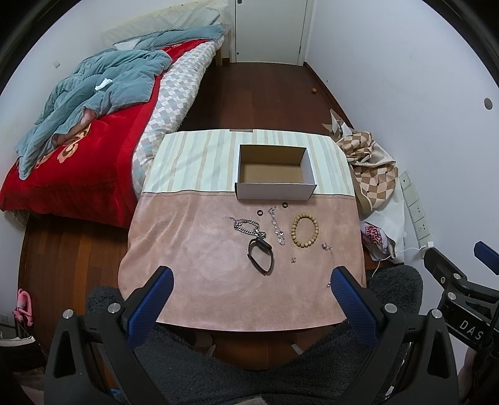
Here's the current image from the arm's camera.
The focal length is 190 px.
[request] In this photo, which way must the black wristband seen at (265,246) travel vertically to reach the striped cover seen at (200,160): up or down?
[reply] up
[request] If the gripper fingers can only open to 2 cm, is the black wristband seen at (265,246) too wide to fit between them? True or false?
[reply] true
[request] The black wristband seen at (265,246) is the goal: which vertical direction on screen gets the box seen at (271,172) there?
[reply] down
